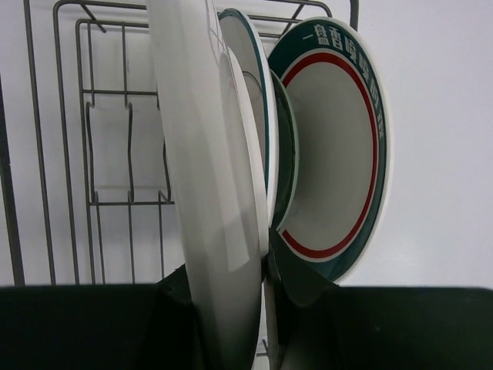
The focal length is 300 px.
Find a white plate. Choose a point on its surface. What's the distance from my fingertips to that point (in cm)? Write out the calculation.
Where the fingertips would meet: pixel (246, 232), depth ≈ 14.9 cm
White plate: pixel (324, 65), depth ≈ 21.4 cm
Forward = object depth - fingertip depth = 21.4 - 14.9 = 6.5 cm
Right of the fingertips ≈ 5.4 cm
Down from the fingertips ≈ -10.9 cm
Total distance = √(forward² + right² + down²) = √(6.5² + 5.4² + (-10.9)²) = 13.8 cm
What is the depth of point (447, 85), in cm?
36.4
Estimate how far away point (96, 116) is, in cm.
30.8
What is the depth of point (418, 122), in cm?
36.6
